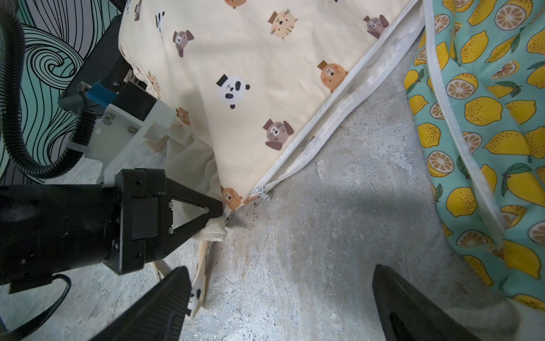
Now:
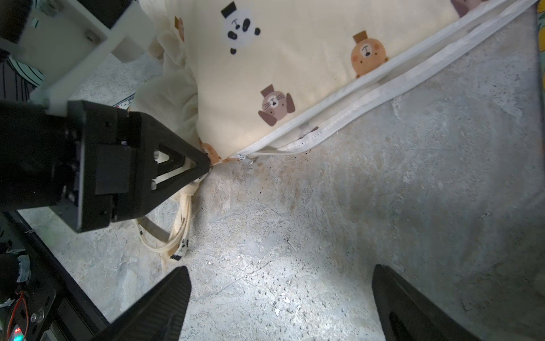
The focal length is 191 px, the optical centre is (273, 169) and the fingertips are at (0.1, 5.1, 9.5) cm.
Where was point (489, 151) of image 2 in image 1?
[394, 201]
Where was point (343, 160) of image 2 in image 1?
[283, 223]
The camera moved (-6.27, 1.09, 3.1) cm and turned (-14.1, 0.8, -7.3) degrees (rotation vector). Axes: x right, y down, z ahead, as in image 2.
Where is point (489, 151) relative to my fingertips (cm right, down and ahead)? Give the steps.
In image 1: (394, 201)
Lens distortion: small
Corrected for the turn = (394, 201) rotated by (14.1, -0.8, 7.3) degrees = (386, 168)
Disparity in x = 386 - 489 = -103 px
Pixels from centre = 386 - 273 = 113 px
Depth = (focal length * move right - pixels from centre * move ahead) / disparity = (191 * (-6.27) - 113 * 3.1) / (-103) = (-1197.57 - 350.3) / (-103) = -1547.87 / (-103) = 15.0 cm
Right of the camera = (x - centre x) * depth / focal length = (489 - 273) * 15.0 / 191 = 17.0 cm
Down from the camera = (y - centre y) * depth / focal length = (151 - 169) * 15.0 / 191 = -1.4 cm
From the fingertips = (right, down, depth) - fingertips = (17.0, -1.4, 15.0) - (0.1, 5.1, 9.5) = (16.9, -6.5, 5.5) cm
If I closed now, would that point be between the fingertips? no
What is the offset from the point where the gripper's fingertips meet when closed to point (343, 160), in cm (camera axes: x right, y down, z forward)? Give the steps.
In image 1: (283, 223)
Lens distortion: small
Corrected for the turn = (283, 223) rotated by (14.1, -0.8, 7.3) degrees = (276, 175)
Disparity in x = 276 - 343 = -67 px
Pixels from centre = 276 - 273 = 3 px
Depth = (focal length * move right - pixels from centre * move ahead) / disparity = (191 * (-6.27) - 3 * 3.1) / (-67) = (-1197.57 - 9.3) / (-67) = -1206.87 / (-67) = 18.0 cm
Right of the camera = (x - centre x) * depth / focal length = (343 - 273) * 18.0 / 191 = 6.6 cm
Down from the camera = (y - centre y) * depth / focal length = (160 - 169) * 18.0 / 191 = -0.8 cm
From the fingertips = (right, down, depth) - fingertips = (6.6, -0.8, 18.0) - (0.1, 5.1, 9.5) = (6.5, -5.9, 8.5) cm
If I closed now, would that point be between the fingertips? no
